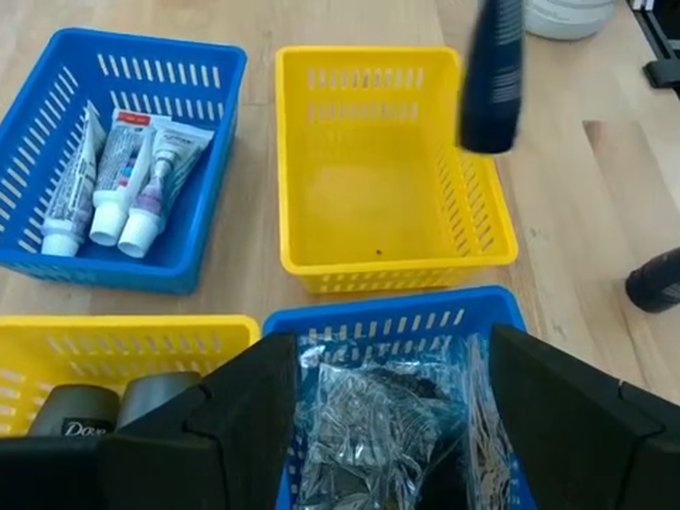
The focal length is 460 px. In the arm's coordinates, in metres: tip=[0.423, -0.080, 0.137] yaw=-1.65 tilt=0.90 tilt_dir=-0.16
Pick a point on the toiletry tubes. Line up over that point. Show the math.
Toiletry tubes: at (118, 162)
Going straight down, the gripper lands at: (354, 416)
Error right in the image: about -0.138 m
Error up in the image: about 0.151 m
Image right, in the arm's axes = (cos(yaw), sin(yaw)) = (cos(-1.65), sin(-1.65)) = (-0.079, -0.997)
Image up, in the arm's axes = (-sin(yaw), cos(yaw)) = (0.997, -0.079)
Move = error right * image right + error up * image up = -0.138 * (-0.079, -0.997) + 0.151 * (0.997, -0.079) = (0.161, 0.126) m
Target = tip + move = (0.423, -0.080) + (0.161, 0.126) = (0.584, 0.046) m
Length of the move = sqrt(0.161^2 + 0.126^2) = 0.204 m
Already lined up (within 0.02 m)? 0.204 >= 0.02, so no
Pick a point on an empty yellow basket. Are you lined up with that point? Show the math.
Empty yellow basket: at (378, 169)
Going straight down, the gripper lands at: (354, 416)
Error right in the image: about 0.023 m
Error up in the image: about 0.171 m
Image right, in the arm's axes = (cos(yaw), sin(yaw)) = (cos(-1.65), sin(-1.65)) = (-0.079, -0.997)
Image up, in the arm's axes = (-sin(yaw), cos(yaw)) = (0.997, -0.079)
Move = error right * image right + error up * image up = 0.023 * (-0.079, -0.997) + 0.171 * (0.997, -0.079) = (0.169, -0.036) m
Target = tip + move = (0.423, -0.080) + (0.169, -0.036) = (0.592, -0.116) m
Length of the move = sqrt(0.169^2 + (-0.036)^2) = 0.173 m
Lined up (within 0.02 m)? 0.173 >= 0.02, so no
